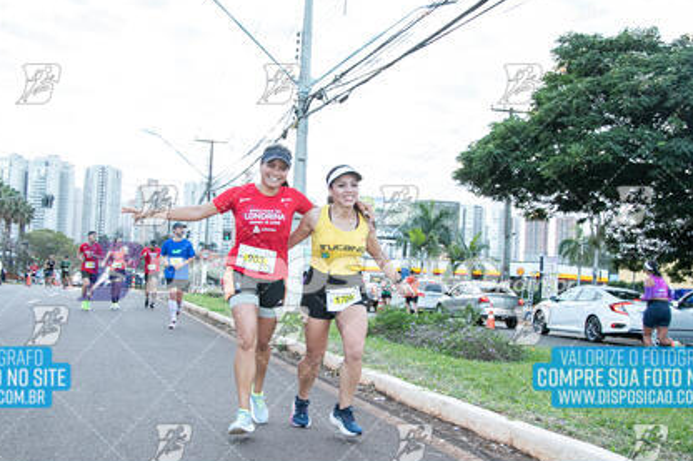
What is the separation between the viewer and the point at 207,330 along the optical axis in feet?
43.8

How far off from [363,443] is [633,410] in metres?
3.05

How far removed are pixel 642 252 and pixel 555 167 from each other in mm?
6275

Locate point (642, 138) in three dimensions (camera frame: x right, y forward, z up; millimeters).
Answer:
(8899, 21722, 2766)

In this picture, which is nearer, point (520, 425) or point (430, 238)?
point (520, 425)

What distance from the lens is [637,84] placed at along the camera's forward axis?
879 inches

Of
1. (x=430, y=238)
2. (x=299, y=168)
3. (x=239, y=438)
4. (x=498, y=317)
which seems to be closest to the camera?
(x=239, y=438)

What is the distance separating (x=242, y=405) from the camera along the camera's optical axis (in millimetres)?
4755

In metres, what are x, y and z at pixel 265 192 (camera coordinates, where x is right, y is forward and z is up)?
(-0.59, 5.08, 0.28)

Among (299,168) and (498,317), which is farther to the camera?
(498,317)

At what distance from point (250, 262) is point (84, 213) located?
6594cm

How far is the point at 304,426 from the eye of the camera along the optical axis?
209 inches

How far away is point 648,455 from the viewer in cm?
465

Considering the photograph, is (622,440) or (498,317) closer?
(622,440)

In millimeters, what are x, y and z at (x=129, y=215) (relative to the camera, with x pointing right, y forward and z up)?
(-1679, 5293, 115)

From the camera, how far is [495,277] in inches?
2760

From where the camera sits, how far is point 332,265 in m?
5.16

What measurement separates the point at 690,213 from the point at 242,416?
2168 centimetres

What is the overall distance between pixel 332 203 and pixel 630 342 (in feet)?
52.6

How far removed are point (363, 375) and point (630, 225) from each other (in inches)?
842

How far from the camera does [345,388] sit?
200 inches

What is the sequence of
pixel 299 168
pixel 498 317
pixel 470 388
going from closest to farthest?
pixel 470 388 → pixel 299 168 → pixel 498 317

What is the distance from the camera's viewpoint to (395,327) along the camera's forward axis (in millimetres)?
12848
